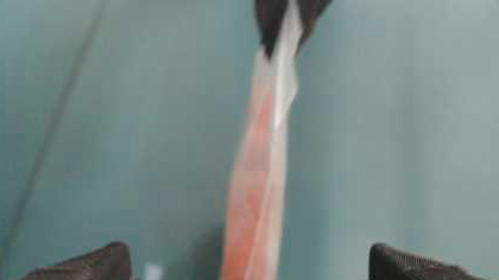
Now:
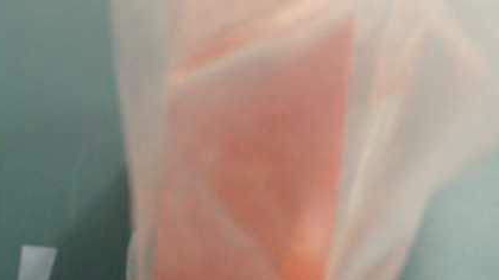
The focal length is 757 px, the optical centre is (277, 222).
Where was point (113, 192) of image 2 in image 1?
[189, 244]
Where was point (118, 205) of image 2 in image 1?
[192, 249]
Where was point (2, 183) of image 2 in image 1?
[140, 237]
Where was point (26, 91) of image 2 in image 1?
[150, 199]
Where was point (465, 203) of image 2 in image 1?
[349, 258]
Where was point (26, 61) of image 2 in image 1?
[149, 186]
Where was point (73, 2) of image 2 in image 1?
[170, 161]
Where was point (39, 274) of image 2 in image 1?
[158, 275]
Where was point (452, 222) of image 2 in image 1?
[342, 266]
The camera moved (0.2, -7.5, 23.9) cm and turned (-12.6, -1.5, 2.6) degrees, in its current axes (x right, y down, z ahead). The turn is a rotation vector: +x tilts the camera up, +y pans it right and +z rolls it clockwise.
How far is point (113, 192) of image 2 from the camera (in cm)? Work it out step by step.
Same point in image 1: (189, 244)
Lens distortion: small
With the camera's turn undone = (189, 244) rotated by (12.6, 1.5, -2.6) degrees = (205, 80)
Shift in y = 80 − 192 = -112 px
Pixels from centre = 80 − 222 = -142 px
Depth = (focal length × move down − pixels from centre × move ahead) ÷ shift = (757 × (-7.5) − (-142) × 23.9) ÷ (-112) = (-5677.5 − (-3393.8)) ÷ (-112) = -2283.7 ÷ (-112) = 20.4 cm
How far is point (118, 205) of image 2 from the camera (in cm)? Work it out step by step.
Same point in image 1: (192, 249)
Lens distortion: small
With the camera's turn undone = (192, 249) rotated by (12.6, 1.5, -2.6) degrees = (208, 85)
Shift in y = 85 − 205 = -120 px
Pixels from centre = 85 − 222 = -137 px
Depth = (focal length × move down − pixels from centre × move ahead) ÷ shift = (757 × (-7.5) − (-137) × 23.9) ÷ (-120) = (-5677.5 − (-3274.3)) ÷ (-120) = -2403.2 ÷ (-120) = 20.0 cm
